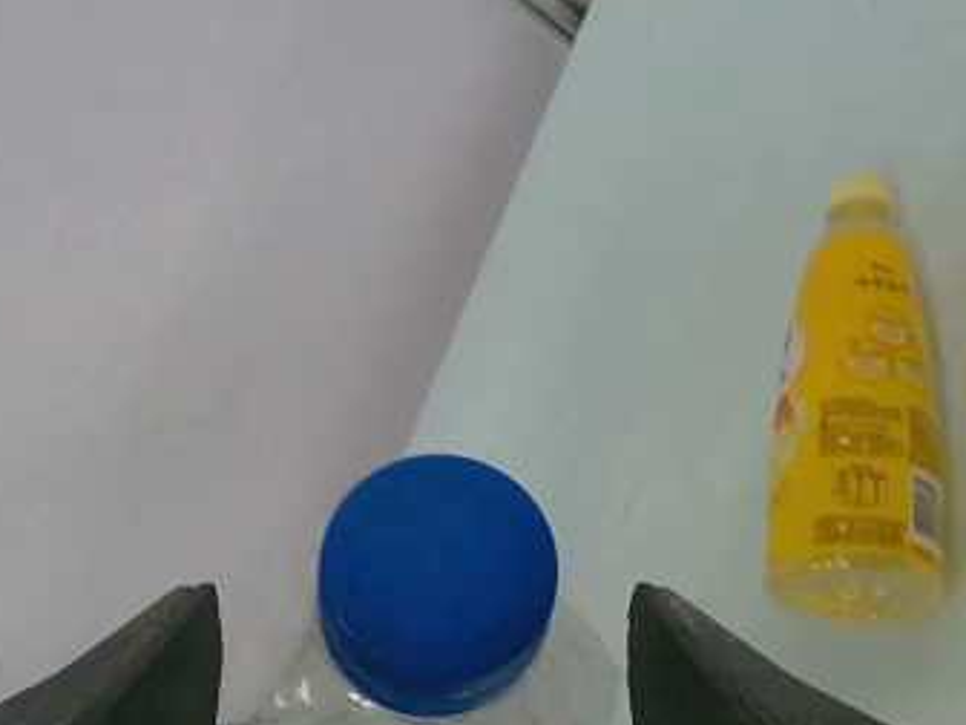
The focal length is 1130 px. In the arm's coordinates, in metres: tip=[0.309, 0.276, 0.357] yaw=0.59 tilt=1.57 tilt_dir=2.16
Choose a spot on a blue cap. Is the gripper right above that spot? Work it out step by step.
Blue cap: at (438, 553)
Where the gripper would land: (420, 615)
Gap right in the picture ~ 0.013 m
Gap up in the picture ~ 0.000 m
Picture right, in the arm's axes = (cos(yaw), sin(yaw)) = (cos(0.59), sin(0.59)) = (0.831, 0.556)
Picture up, in the arm's axes = (-sin(yaw), cos(yaw)) = (-0.556, 0.831)
Move = gap right * picture right + gap up * picture up = 0.013 * (0.831, 0.556) + 0.000 * (-0.556, 0.831) = (0.011, 0.007) m
Goal = tip + move = (0.309, 0.276) + (0.011, 0.007) = (0.320, 0.283) m
Length of the move = sqrt(0.011**2 + 0.007**2) = 0.013 m
Lined up (within 0.02 m)? 0.013 < 0.02, so yes
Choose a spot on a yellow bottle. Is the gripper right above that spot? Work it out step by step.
Yellow bottle: at (861, 473)
Where the gripper would land: (420, 615)
Gap right in the picture ~ -0.055 m (measured in the arm's xy plane; from this camera angle, the point appears right of the landing spot)
Gap up in the picture ~ 0.200 m
Picture right, in the arm's axes = (cos(yaw), sin(yaw)) = (cos(0.59), sin(0.59)) = (0.831, 0.556)
Picture up, in the arm's axes = (-sin(yaw), cos(yaw)) = (-0.556, 0.831)
Move = gap right * picture right + gap up * picture up = -0.055 * (0.831, 0.556) + 0.200 * (-0.556, 0.831) = (-0.157, 0.136) m
Goal = tip + move = (0.309, 0.276) + (-0.157, 0.136) = (0.152, 0.412) m
Length of the move = sqrt((-0.157)**2 + 0.136**2) = 0.208 m
Lined up (within 0.02 m)? 0.208 >= 0.02, so no
